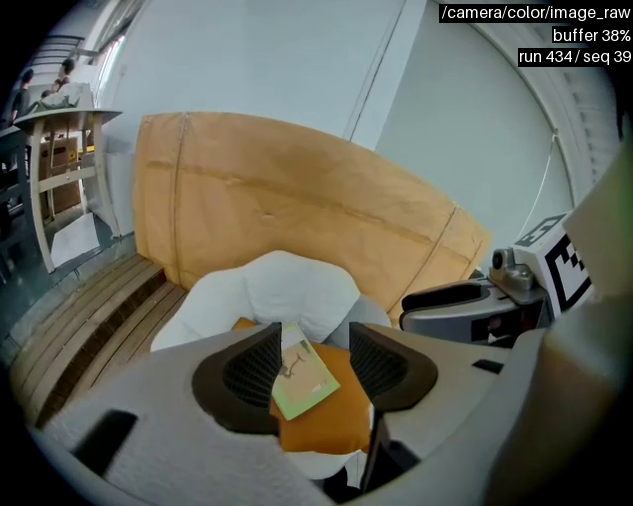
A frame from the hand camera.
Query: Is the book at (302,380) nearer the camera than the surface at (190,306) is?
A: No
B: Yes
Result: B
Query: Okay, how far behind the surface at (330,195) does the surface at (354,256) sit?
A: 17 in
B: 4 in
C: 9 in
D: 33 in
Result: B
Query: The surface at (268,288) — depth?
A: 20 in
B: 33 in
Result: A
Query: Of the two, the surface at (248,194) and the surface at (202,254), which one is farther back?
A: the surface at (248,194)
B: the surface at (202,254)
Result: B
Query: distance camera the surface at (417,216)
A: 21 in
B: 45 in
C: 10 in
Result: A
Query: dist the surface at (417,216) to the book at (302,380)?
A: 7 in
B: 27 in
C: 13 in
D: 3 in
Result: B
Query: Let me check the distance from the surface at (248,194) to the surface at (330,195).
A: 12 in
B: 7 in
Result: A
